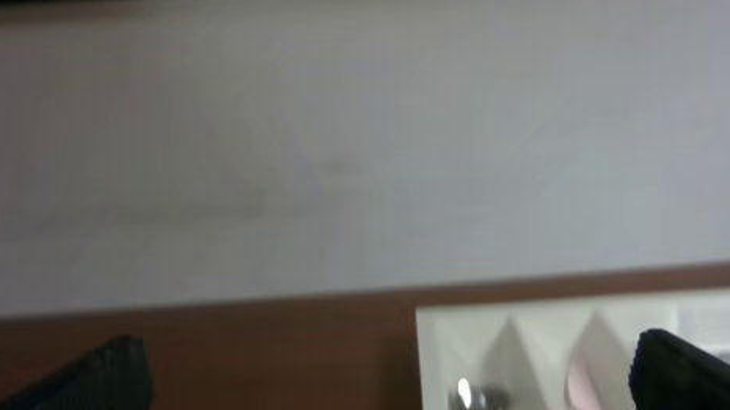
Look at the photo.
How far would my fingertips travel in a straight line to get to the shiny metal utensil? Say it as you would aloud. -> Thirty-eight centimetres.
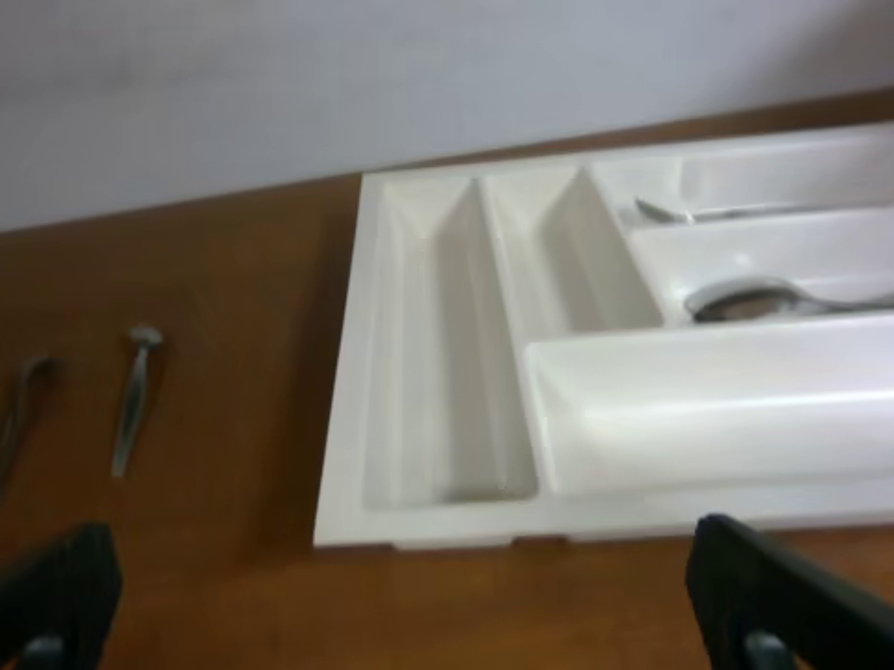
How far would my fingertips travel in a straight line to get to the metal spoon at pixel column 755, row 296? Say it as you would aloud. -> Thirty-seven centimetres.
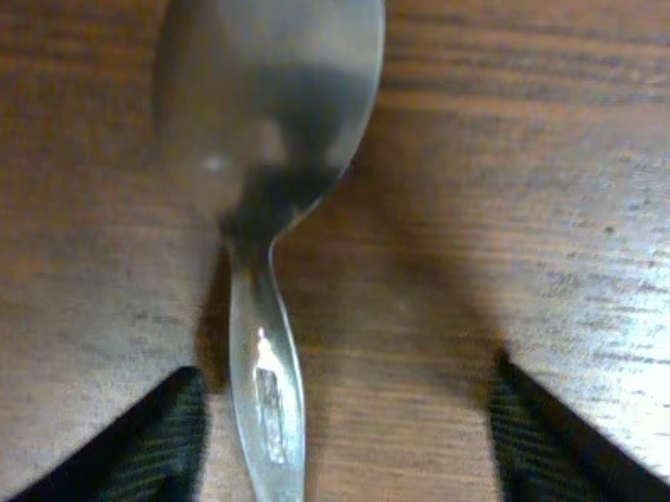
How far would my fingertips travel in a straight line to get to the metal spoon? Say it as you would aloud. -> Six centimetres.
